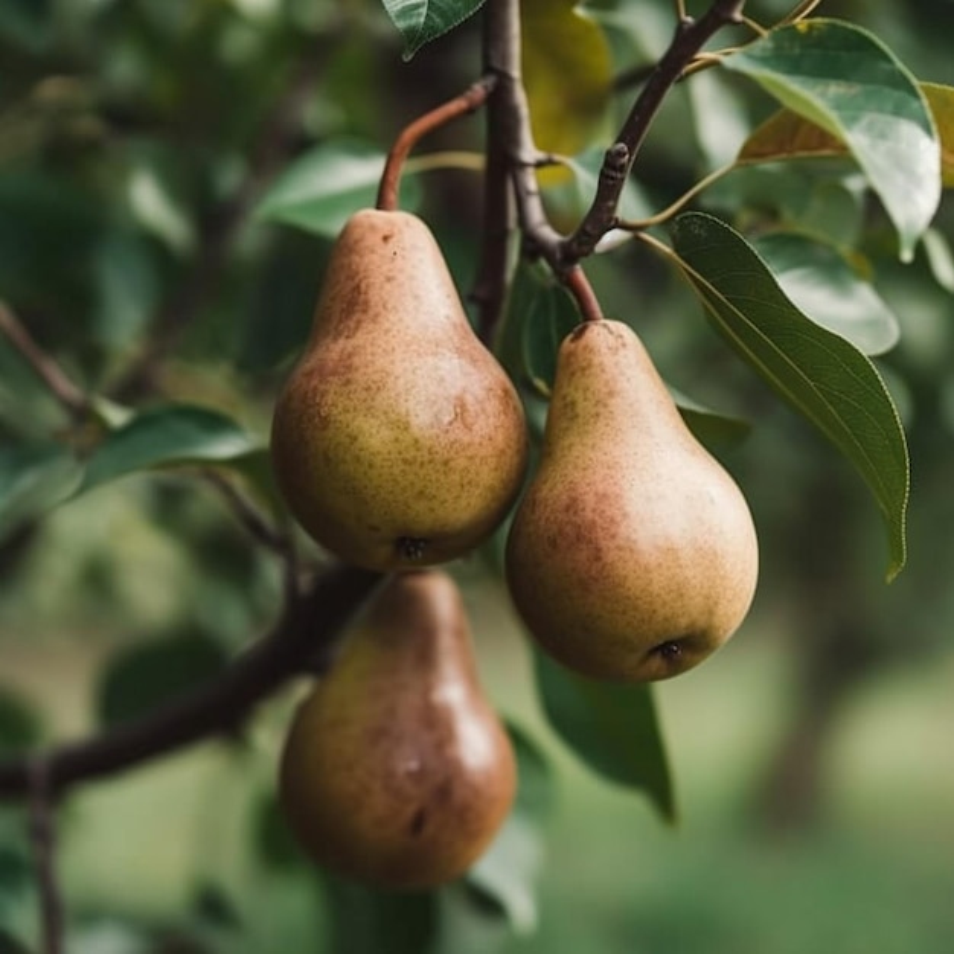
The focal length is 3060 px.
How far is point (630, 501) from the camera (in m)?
0.75
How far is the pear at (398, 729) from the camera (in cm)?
89.5
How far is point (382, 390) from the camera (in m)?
0.76
